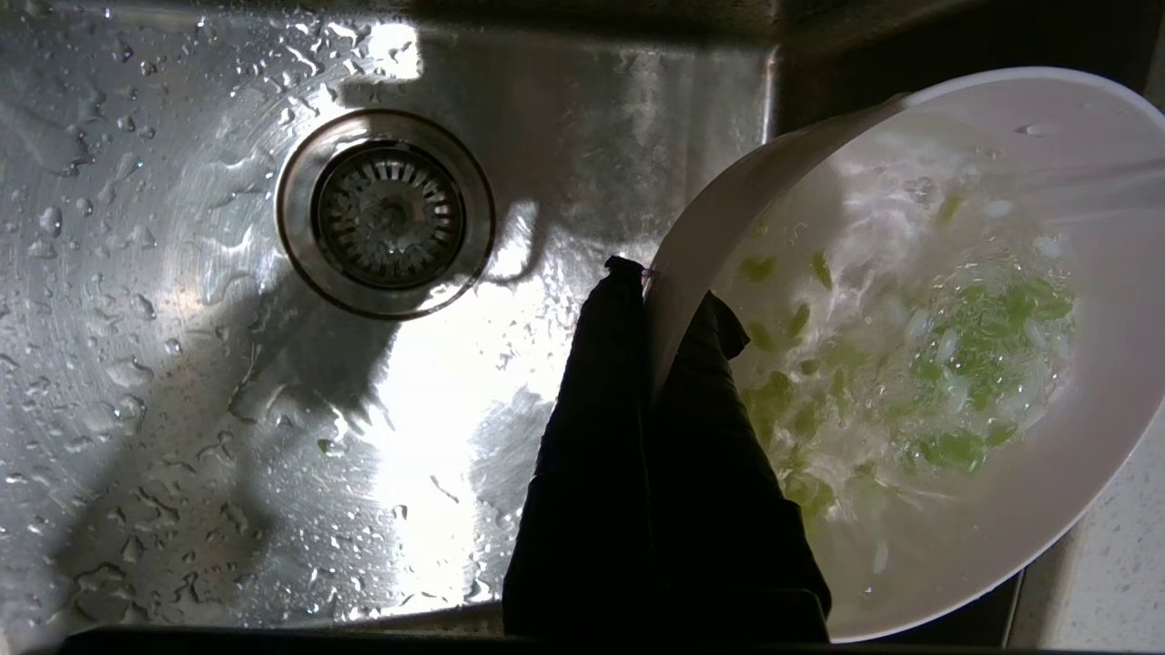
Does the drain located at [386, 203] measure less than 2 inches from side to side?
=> no
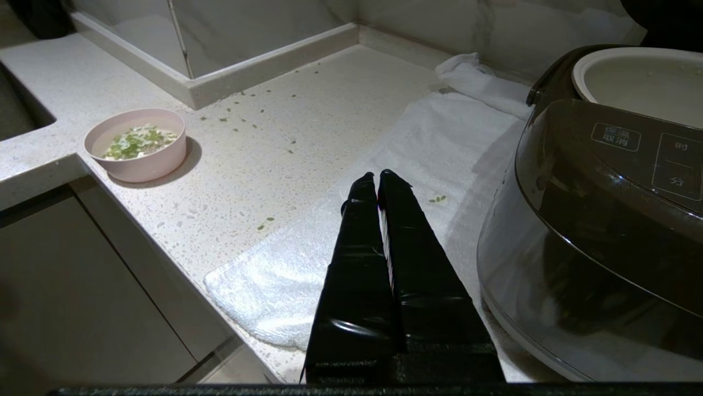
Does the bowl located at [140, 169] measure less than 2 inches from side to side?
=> no
